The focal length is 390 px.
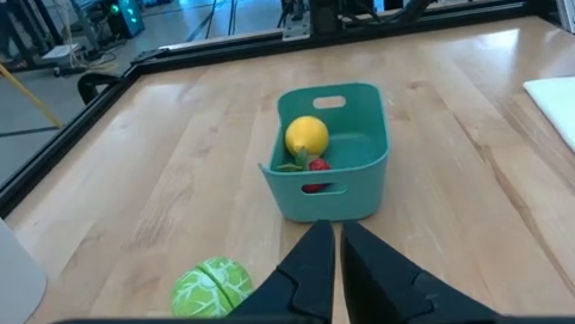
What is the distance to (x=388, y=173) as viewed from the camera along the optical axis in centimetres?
36.0

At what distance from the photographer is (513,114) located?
407 mm

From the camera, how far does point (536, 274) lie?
0.793 ft

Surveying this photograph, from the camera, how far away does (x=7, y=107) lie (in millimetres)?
3559

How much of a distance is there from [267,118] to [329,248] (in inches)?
16.80

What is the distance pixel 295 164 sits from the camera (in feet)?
1.273

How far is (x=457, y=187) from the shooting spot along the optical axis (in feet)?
1.073

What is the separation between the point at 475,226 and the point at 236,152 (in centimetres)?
26.5

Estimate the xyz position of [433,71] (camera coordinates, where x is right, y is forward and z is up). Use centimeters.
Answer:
(20.7, 54.0, 12.8)

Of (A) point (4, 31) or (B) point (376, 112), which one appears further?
(A) point (4, 31)

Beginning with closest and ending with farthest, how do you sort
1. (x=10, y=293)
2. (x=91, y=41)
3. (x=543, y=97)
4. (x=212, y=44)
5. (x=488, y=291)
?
(x=488, y=291), (x=10, y=293), (x=543, y=97), (x=212, y=44), (x=91, y=41)

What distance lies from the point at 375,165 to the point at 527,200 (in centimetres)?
13.3

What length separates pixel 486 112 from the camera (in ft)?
1.379

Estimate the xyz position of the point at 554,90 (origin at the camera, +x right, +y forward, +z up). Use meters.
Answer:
(0.297, 0.417, 0.080)

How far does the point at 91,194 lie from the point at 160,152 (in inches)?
3.60

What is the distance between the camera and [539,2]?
25.24 inches

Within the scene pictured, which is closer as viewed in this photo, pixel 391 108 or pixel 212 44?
pixel 391 108

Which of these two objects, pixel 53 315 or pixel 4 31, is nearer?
pixel 53 315

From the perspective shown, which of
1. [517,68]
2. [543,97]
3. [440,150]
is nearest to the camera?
[440,150]

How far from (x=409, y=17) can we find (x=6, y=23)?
14.667 feet

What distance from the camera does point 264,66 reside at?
678mm

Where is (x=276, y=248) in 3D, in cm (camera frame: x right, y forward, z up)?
(-0.9, 30.7, -6.9)

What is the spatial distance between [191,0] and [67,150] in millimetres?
5368
